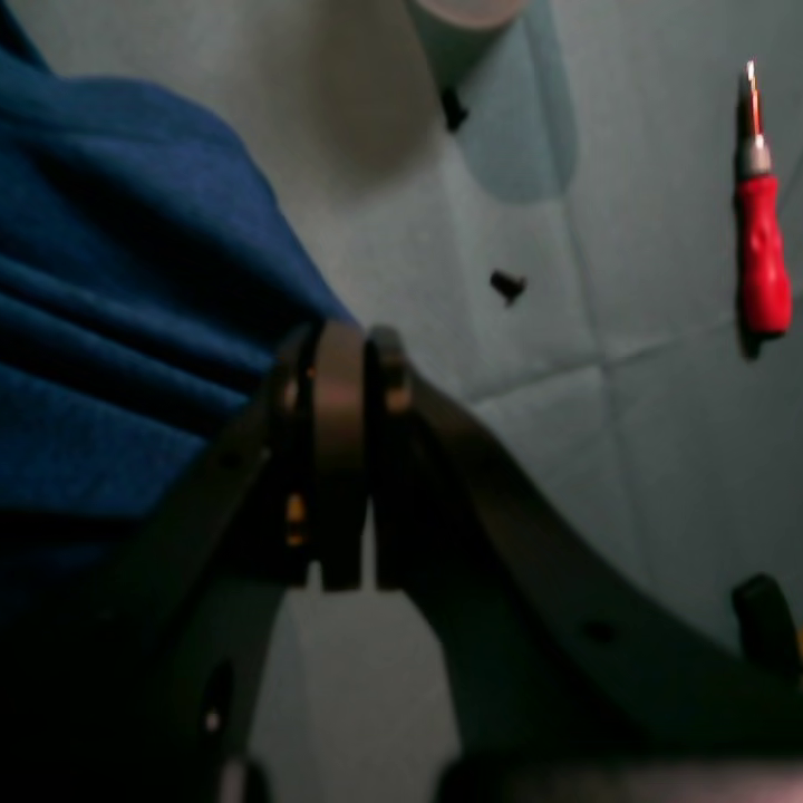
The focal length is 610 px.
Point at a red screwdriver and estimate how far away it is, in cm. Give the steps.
Pixel: (763, 252)
Opposite edges: (758, 90), (766, 337)
Size in pixels = √((766 − 758)² + (337 − 90)²) = 247 px
Physical size ≈ 13.4 cm
Distance from the camera = focal length × physical size / size in pixels = 610 × 13.4 / 247 = 33.1 cm
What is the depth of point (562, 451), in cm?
26.8
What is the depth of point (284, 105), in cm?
22.4
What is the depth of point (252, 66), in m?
0.219
